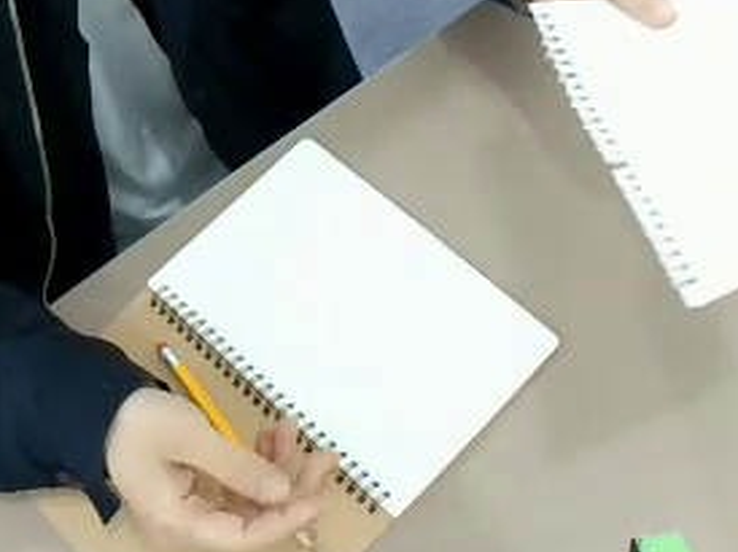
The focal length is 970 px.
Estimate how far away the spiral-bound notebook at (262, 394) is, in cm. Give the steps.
Actual span ≈ 20.8 cm
Opposite edges: (150, 282), (392, 524)
Apparent span = √((392 - 150)² + (524 - 282)²) = 342 px
Depth = focal length · actual span / apparent span = 970 · 20.8 / 342 = 59.0 cm
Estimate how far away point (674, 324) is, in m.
0.543
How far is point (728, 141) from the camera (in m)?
0.439
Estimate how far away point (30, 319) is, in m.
0.543
